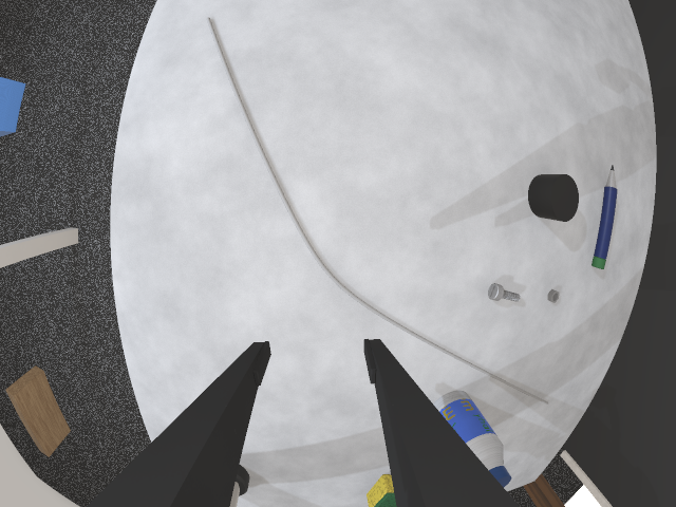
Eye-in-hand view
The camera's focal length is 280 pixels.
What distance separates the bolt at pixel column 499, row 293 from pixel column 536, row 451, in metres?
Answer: The 3D distance between the bolt at pixel column 499, row 293 and pixel column 536, row 451 comes to 0.388m.
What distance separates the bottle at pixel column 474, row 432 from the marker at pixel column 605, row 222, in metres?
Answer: The 3D distance between the bottle at pixel column 474, row 432 and the marker at pixel column 605, row 222 comes to 0.271m.
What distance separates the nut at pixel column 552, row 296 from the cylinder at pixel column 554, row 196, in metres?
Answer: The 3D distance between the nut at pixel column 552, row 296 and the cylinder at pixel column 554, row 196 comes to 0.115m.
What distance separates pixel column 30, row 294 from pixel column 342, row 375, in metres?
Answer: The 3D distance between pixel column 30, row 294 and pixel column 342, row 375 comes to 1.992m.
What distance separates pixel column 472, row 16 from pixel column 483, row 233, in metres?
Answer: The 3D distance between pixel column 472, row 16 and pixel column 483, row 233 comes to 0.212m.
